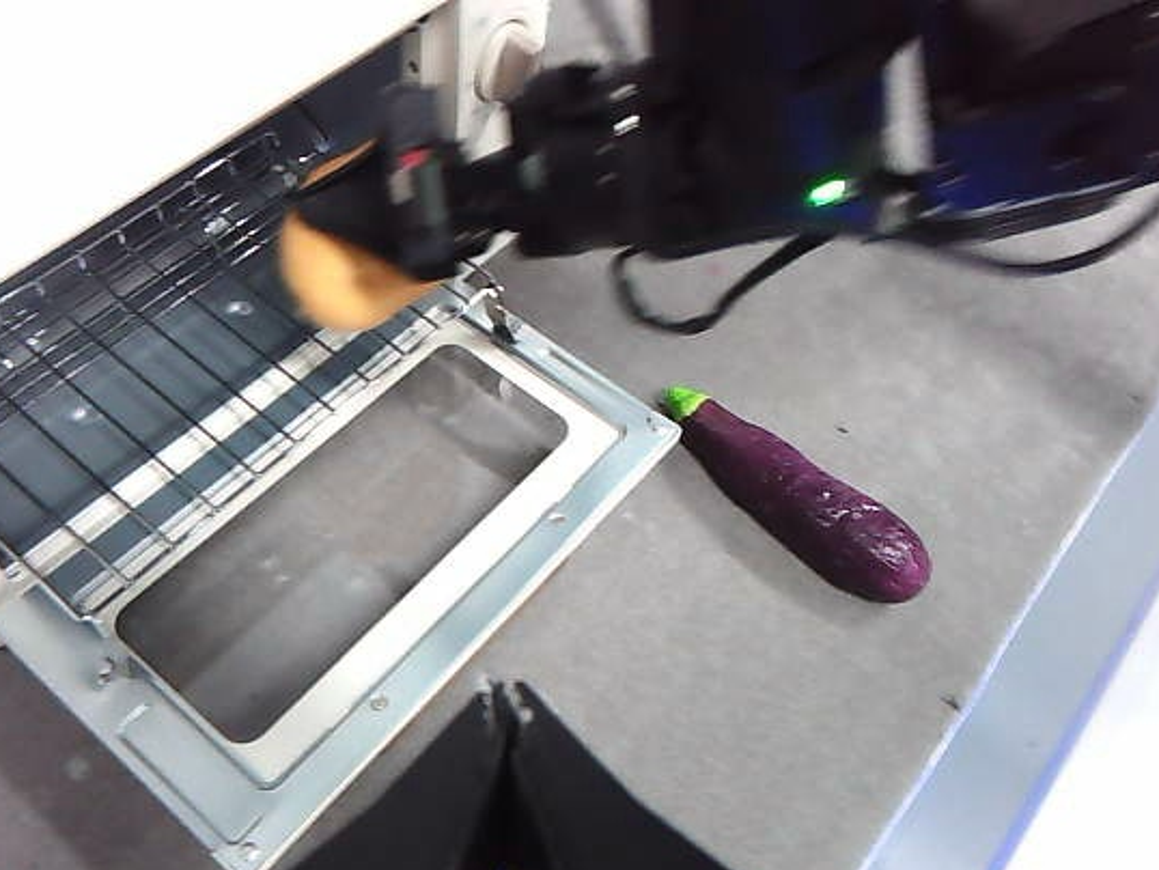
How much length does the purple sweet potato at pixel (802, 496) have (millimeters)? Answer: About 147 millimeters.
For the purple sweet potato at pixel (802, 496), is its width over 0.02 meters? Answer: yes
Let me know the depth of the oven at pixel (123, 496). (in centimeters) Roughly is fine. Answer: Its depth is about 45 centimeters.
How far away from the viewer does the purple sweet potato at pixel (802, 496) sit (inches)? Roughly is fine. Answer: The depth is 19 inches.
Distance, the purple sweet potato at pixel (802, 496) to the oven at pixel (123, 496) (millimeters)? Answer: 327 millimeters or so.
